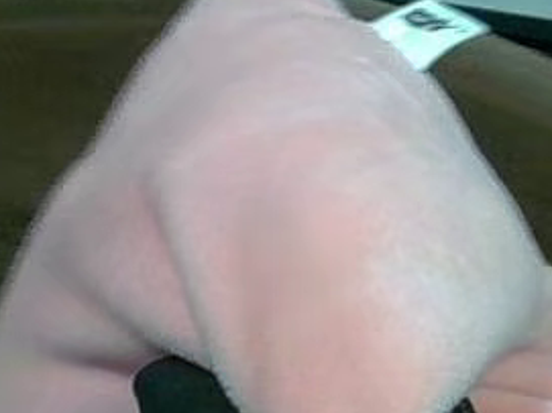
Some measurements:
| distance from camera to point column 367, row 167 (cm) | 7.8 |
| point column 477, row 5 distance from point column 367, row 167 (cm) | 57.2 |
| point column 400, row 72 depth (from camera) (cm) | 11.9 |
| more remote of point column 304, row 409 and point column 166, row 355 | point column 166, row 355 |
